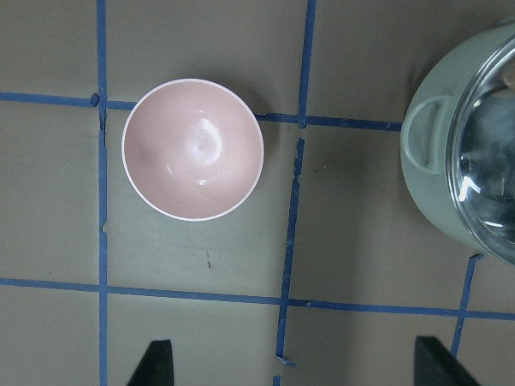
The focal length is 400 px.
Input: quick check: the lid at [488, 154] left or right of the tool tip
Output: right
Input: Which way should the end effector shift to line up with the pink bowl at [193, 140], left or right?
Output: left
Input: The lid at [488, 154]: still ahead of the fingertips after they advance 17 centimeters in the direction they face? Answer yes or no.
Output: Yes
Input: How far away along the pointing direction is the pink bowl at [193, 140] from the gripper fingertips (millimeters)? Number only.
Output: 325
